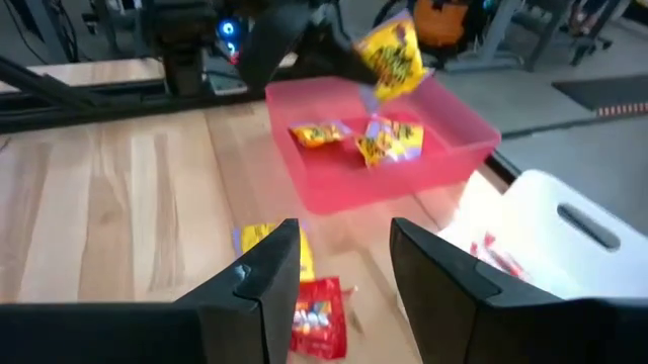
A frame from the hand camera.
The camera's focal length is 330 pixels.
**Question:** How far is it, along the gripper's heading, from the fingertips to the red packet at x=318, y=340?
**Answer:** In the gripper's forward direction, the gap from the tips to the red packet at x=318, y=340 measures 9.9 centimeters.

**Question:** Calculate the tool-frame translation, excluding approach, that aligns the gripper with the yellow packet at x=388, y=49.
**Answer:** Aligning the claw with the yellow packet at x=388, y=49 in the gripper's own frame takes 4.7 centimeters right and 6.3 centimeters up.

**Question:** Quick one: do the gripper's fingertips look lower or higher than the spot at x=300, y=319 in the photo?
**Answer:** The gripper's fingertips are higher in the photo.

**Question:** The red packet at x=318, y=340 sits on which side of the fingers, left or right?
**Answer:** The lateral correction needed for the red packet at x=318, y=340 is to the left.

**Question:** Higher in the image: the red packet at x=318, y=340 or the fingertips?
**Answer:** The fingertips are higher in the image.

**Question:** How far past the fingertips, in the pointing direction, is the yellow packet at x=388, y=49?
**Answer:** The fingertips would draw level with the yellow packet at x=388, y=49 after a forward move of 21.3 centimeters.

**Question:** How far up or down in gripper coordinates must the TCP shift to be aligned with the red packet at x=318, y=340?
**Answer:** The up/down move of the end effector in its own frame that lines it up with the red packet at x=318, y=340 is 15.0 centimeters down.

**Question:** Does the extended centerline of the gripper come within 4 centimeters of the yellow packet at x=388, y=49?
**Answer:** No

